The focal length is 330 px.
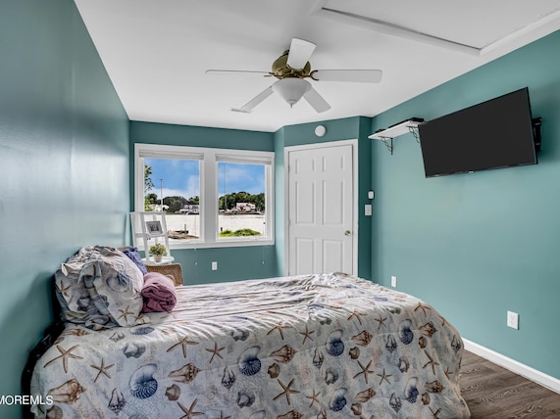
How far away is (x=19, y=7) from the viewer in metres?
1.20

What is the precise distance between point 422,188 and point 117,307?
307 centimetres

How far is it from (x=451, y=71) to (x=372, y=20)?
4.11ft

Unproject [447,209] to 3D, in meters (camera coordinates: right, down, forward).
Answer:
(1.60, 0.00, 3.19)

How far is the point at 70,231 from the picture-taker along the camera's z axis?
1.79 metres

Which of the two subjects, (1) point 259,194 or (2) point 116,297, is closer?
(2) point 116,297

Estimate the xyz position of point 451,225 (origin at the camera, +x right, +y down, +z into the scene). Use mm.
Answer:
(1617, 153, 3151)

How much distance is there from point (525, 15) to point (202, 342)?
270 centimetres

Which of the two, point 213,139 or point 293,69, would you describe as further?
point 213,139

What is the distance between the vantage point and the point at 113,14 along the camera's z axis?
6.56ft

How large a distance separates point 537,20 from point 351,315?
2226mm

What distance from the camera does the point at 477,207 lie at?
2.89 m

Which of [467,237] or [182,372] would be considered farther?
[467,237]

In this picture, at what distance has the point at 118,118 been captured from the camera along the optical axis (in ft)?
11.2

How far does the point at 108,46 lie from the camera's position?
7.80 ft

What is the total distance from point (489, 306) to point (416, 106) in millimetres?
2089

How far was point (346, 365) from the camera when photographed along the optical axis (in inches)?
69.2

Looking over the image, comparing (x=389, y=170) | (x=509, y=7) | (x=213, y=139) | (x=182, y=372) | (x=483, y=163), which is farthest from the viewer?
(x=213, y=139)

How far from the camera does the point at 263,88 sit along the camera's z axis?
129 inches

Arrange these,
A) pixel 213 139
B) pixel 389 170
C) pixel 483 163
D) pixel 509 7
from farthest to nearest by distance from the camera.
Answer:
pixel 213 139 > pixel 389 170 > pixel 483 163 > pixel 509 7

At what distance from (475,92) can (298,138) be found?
2.24 m

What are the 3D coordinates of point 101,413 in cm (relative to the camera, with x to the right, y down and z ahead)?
(-72, 83, 131)

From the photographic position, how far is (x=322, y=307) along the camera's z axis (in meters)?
1.95
